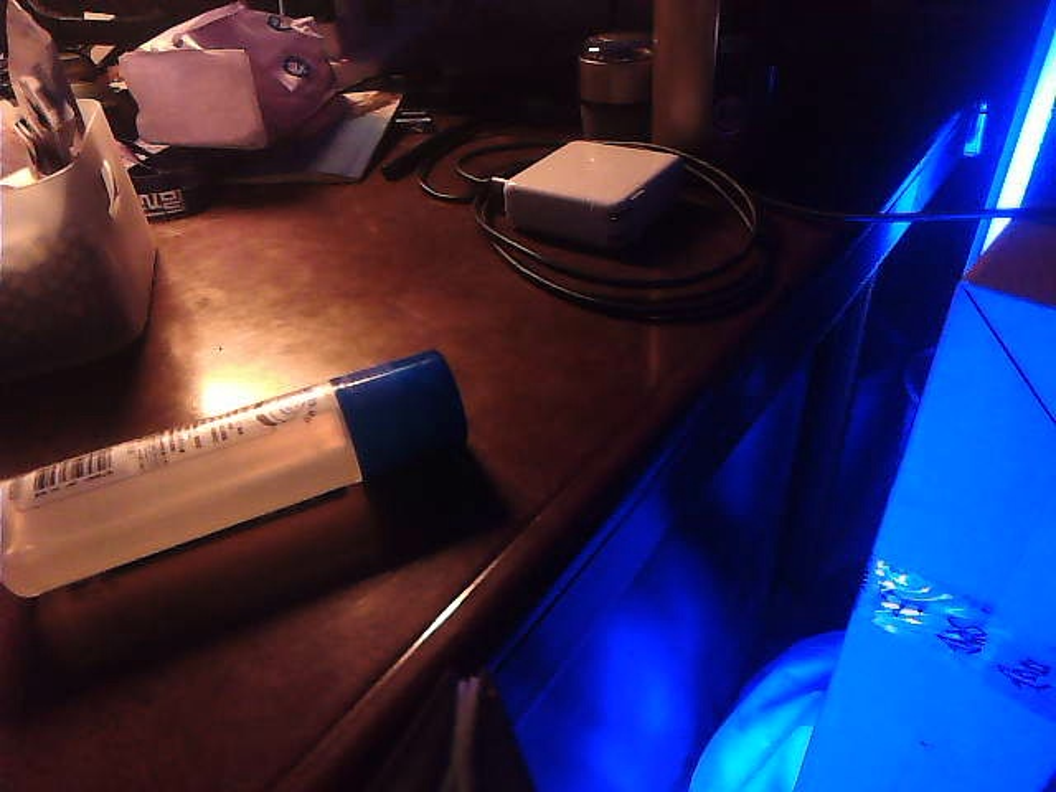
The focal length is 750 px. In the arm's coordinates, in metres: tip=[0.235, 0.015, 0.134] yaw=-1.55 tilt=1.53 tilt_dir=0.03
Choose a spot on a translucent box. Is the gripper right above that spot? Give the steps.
Translucent box: at (66, 248)
Where the gripper would land: below the image
Error right in the image ≈ -0.206 m
Error up in the image ≈ 0.245 m
Image right, in the arm's axes = (cos(yaw), sin(yaw)) = (cos(-1.55), sin(-1.55)) = (0.021, -1.000)
Image up, in the arm's axes = (-sin(yaw), cos(yaw)) = (1.000, 0.021)
Move = error right × image right + error up × image up = -0.206 × (0.021, -1.000) + 0.245 × (1.000, 0.021) = (0.241, 0.211) m
Target = tip + move = (0.235, 0.015) + (0.241, 0.211) = (0.476, 0.226) m
Distance to move = √(0.241² + 0.211²) = 0.320 m
Lined up (within 0.02 m)? 0.320 ≥ 0.02, so no
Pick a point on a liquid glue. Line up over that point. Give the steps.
Liquid glue: at (215, 479)
Where the gripper would land: below the image
Error right in the image ≈ -0.102 m
Error up in the image ≈ 0.123 m
Image right, in the arm's axes = (cos(yaw), sin(yaw)) = (cos(-1.55), sin(-1.55)) = (0.021, -1.000)
Image up, in the arm's axes = (-sin(yaw), cos(yaw)) = (1.000, 0.021)
Move = error right × image right + error up × image up = -0.102 × (0.021, -1.000) + 0.123 × (1.000, 0.021) = (0.121, 0.105) m
Target = tip + move = (0.235, 0.015) + (0.121, 0.105) = (0.356, 0.120) m
Distance to move = √(0.121² + 0.105²) = 0.160 m
Lined up before moving (within 0.02 m)? 0.160 ≥ 0.02, so no
